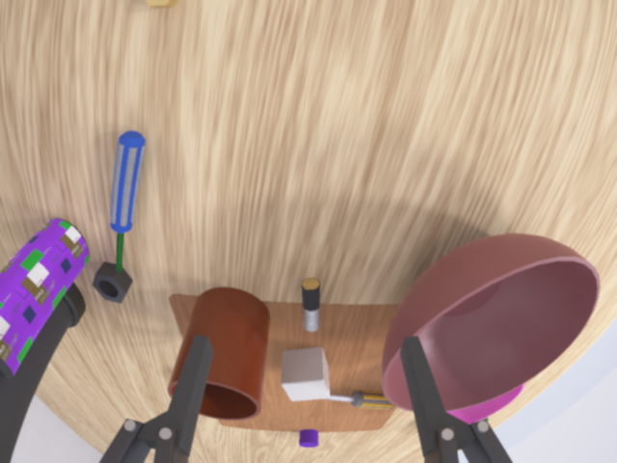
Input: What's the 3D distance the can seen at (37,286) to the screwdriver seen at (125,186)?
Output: 0.101 m
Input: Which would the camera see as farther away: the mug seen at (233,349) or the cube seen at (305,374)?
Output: the cube
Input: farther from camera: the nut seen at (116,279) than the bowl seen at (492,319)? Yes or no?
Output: no
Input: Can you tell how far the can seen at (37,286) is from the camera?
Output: 0.151 m
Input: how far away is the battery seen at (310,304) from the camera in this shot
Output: 0.230 m
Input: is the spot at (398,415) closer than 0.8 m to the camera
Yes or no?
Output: yes
